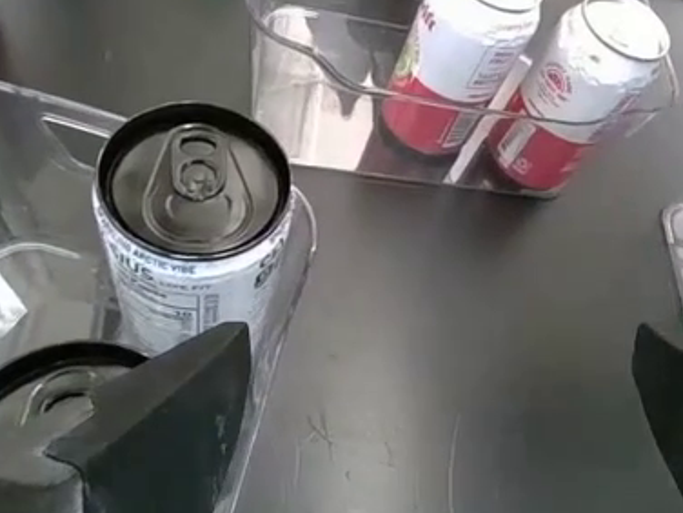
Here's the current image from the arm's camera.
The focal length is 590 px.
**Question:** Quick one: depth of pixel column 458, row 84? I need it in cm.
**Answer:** about 33.4 cm

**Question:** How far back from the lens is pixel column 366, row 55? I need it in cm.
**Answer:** about 44.4 cm

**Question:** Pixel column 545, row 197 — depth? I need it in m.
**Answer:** about 0.410 m

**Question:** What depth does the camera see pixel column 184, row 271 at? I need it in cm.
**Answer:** about 16.2 cm

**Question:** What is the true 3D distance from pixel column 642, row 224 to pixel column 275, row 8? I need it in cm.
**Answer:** about 31.5 cm

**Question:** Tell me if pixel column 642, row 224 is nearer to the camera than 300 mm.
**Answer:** no

